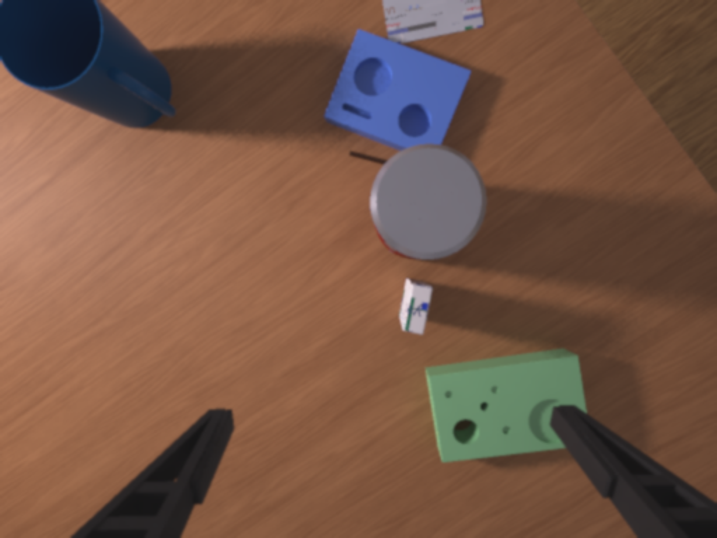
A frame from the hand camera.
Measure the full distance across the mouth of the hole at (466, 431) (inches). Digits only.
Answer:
1
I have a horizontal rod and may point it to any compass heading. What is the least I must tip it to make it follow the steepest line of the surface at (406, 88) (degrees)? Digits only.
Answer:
0
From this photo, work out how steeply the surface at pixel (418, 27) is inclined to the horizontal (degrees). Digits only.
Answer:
0
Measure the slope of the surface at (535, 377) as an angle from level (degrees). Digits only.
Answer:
0
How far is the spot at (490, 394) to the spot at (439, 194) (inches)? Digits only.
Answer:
7
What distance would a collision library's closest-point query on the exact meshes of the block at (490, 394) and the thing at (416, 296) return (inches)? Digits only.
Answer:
2
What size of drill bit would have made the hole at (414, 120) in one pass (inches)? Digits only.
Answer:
1
